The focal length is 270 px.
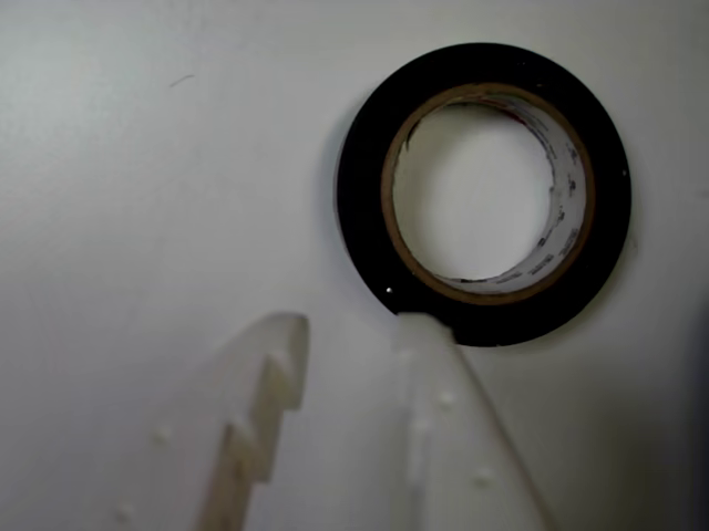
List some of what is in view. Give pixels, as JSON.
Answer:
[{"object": "black tape roll", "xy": [484, 194]}]

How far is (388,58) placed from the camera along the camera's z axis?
0.12 m

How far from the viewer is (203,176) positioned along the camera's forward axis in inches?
4.54
